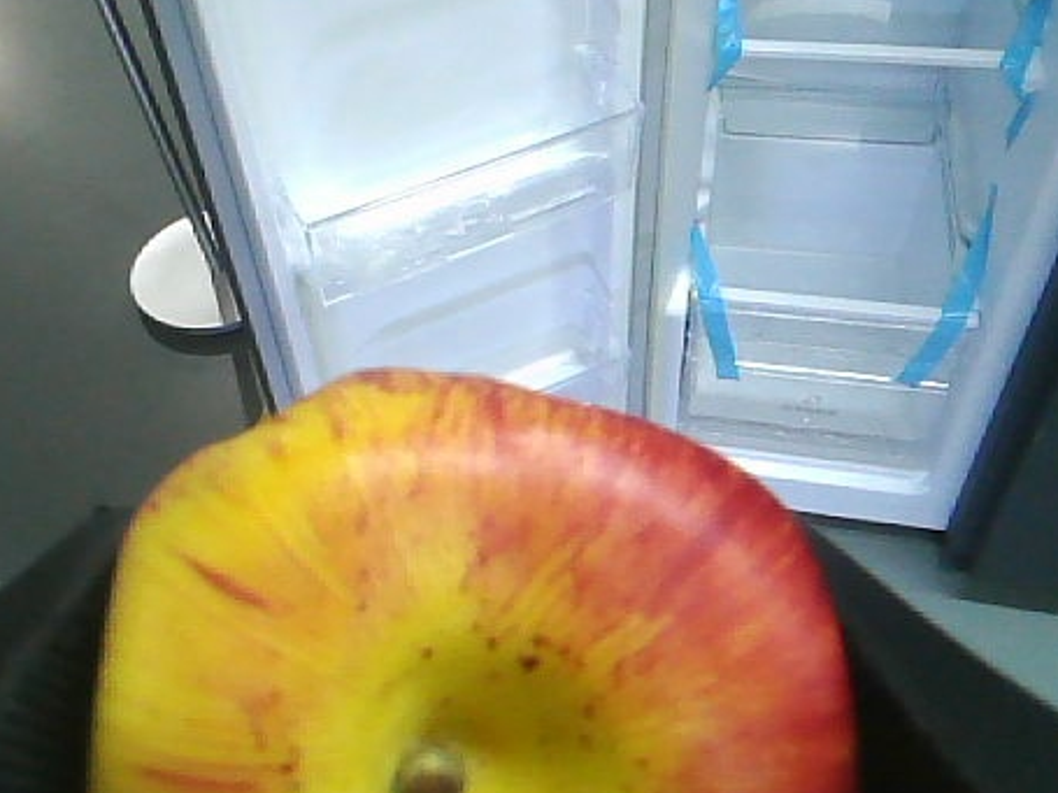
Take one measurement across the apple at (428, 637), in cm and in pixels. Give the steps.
Real span ≈ 5.7 cm
Edge pixels: (105, 637), (840, 637)
Span in the image = 840 - 105 = 735 px
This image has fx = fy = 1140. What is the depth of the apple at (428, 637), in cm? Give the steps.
Depth = focal length · real span / span in the image = 1140 · 5.7 / 735 = 8.8 cm
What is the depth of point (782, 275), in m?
1.542
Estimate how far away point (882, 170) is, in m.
1.460
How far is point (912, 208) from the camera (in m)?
1.472
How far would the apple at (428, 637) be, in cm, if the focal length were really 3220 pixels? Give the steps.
Depth = focal length · real span / span in the image = 3220 · 5.7 / 735 = 25.0 cm
